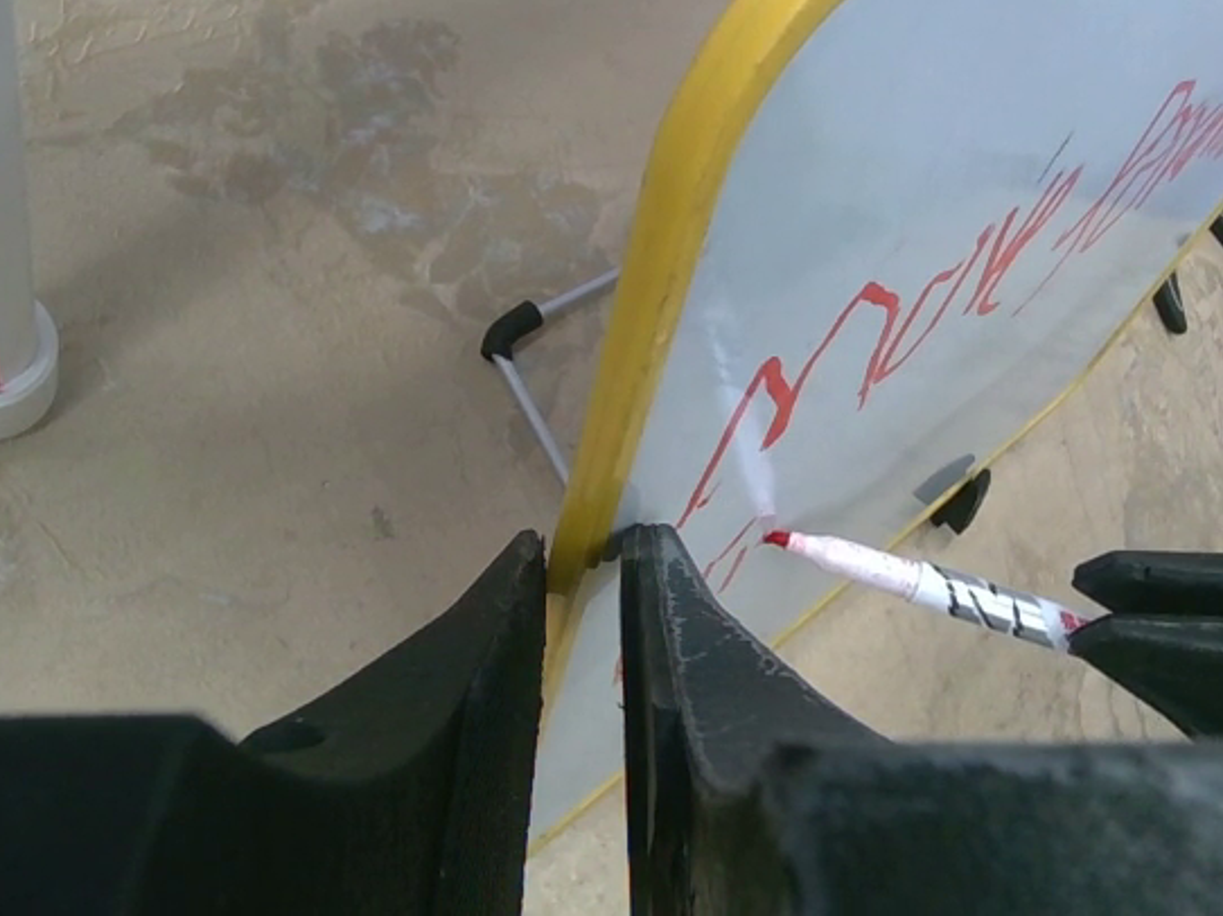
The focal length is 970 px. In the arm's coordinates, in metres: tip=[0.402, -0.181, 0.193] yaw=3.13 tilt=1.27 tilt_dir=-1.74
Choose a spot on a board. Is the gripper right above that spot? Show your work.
Board: pixel (1012, 64)
Spot straight below the gripper: (599, 541)
Gap right in the image ≈ 0.031 m
Gap up in the image ≈ 0.057 m
Image right, in the arm's axes = (cos(yaw), sin(yaw)) = (cos(3.13), sin(3.13)) = (-1.000, 0.012)
Image up, in the arm's axes = (-sin(yaw), cos(yaw)) = (-0.012, -1.000)
Move = gap right · image right + gap up · image up = 0.031 · (-1.000, 0.012) + 0.057 · (-0.012, -1.000) = (-0.032, -0.057) m
Target = tip + move = (0.402, -0.181) + (-0.032, -0.057) = (0.370, -0.238) m
Distance to move = √((-0.032)² + (-0.057)²) = 0.065 m
Lined up (within 0.02 m)? 0.065 ≥ 0.02, so no
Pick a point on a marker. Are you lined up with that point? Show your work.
Marker: pixel (991, 605)
Spot straight below the gripper: (599, 541)
Gap right in the image ≈ 0.103 m
Gap up in the image ≈ 0.001 m
Image right, in the arm's axes = (cos(yaw), sin(yaw)) = (cos(3.13), sin(3.13)) = (-1.000, 0.012)
Image up, in the arm's axes = (-sin(yaw), cos(yaw)) = (-0.012, -1.000)
Move = gap right · image right + gap up · image up = 0.103 · (-1.000, 0.012) + 0.001 · (-0.012, -1.000) = (-0.103, 0.000) m
Target = tip + move = (0.402, -0.181) + (-0.103, 0.000) = (0.299, -0.181) m
Distance to move = √((-0.103)² + 0.000²) = 0.103 m
Lined up (within 0.02 m)? 0.103 ≥ 0.02, so no
